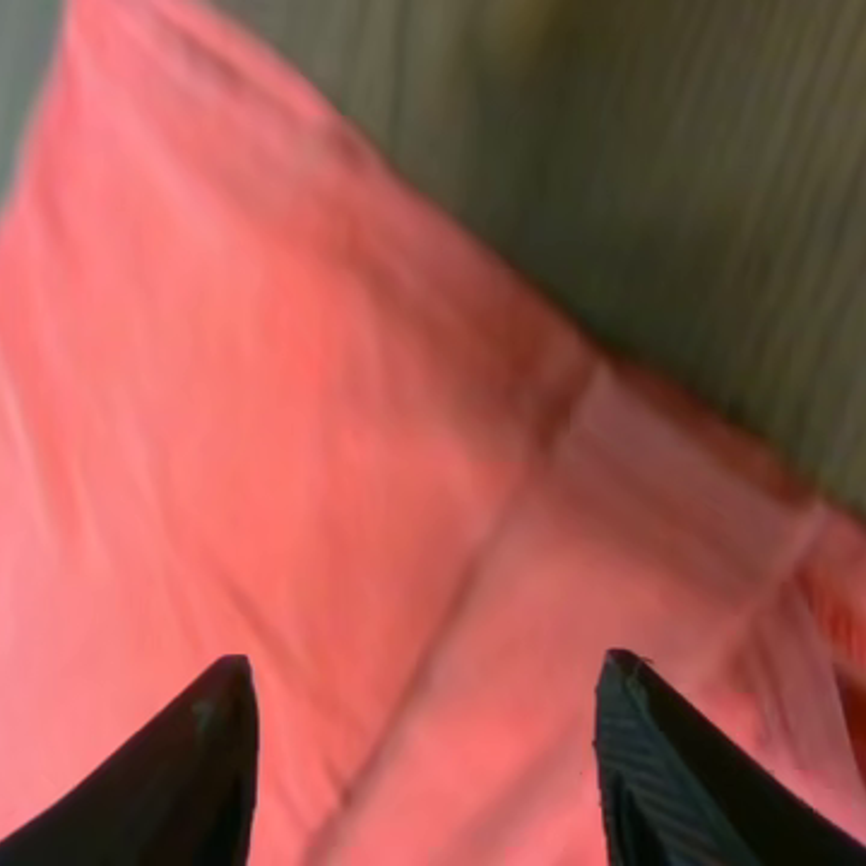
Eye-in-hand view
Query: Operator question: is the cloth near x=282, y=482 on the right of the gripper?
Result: Nope.
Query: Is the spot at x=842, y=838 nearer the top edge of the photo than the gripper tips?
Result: Nope.
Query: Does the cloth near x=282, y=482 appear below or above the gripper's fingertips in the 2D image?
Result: Above.
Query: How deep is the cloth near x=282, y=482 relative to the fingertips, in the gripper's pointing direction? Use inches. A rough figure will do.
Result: 5
